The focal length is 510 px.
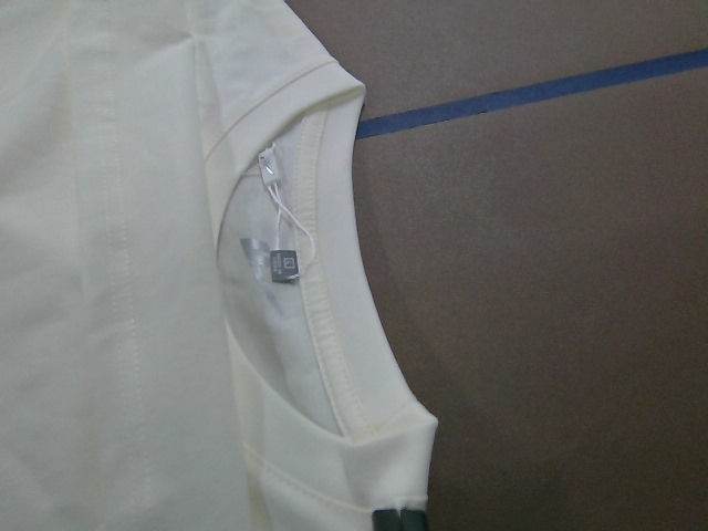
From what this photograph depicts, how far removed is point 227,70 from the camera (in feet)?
0.87

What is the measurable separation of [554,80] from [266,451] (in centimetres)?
21.4

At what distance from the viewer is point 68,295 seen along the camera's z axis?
219mm

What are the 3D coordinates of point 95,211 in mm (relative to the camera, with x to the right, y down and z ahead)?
(-118, -24, 232)

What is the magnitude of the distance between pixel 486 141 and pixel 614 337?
103 mm

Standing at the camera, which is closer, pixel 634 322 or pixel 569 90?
pixel 634 322

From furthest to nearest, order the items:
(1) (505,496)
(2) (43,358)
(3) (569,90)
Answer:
(3) (569,90)
(2) (43,358)
(1) (505,496)

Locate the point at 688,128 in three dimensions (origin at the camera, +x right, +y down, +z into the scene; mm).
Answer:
(153, -62, 235)

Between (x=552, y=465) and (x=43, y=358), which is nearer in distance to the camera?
(x=552, y=465)

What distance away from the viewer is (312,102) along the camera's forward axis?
0.831 feet

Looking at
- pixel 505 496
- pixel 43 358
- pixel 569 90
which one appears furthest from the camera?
pixel 569 90

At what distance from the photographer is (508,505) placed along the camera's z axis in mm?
183

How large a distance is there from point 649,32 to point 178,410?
283 mm

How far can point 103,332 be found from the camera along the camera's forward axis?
0.21m

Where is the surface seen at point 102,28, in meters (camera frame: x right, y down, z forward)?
(-0.136, -0.126, 0.273)

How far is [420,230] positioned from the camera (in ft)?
0.74

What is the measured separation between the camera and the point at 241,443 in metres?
0.19

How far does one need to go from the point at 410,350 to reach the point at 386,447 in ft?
0.14

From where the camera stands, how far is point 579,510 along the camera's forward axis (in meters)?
0.18

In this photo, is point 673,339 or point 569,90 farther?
point 569,90

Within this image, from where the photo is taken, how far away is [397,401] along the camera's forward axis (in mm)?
195

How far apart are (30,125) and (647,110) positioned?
30.2cm

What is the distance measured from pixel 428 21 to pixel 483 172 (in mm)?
94
